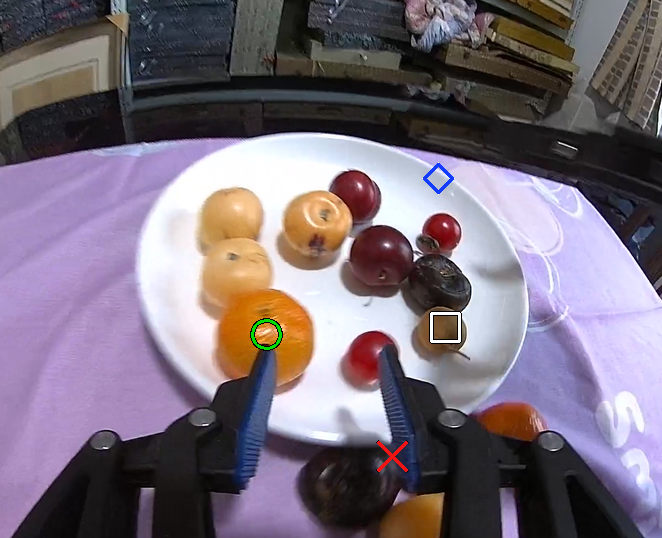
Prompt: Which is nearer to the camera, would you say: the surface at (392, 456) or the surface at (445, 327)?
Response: the surface at (392, 456)

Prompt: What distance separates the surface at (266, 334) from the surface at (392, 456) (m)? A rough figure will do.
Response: 0.08 m

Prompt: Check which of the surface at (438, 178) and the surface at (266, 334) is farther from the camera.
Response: the surface at (438, 178)

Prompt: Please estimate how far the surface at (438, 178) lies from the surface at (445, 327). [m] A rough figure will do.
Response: 0.15 m

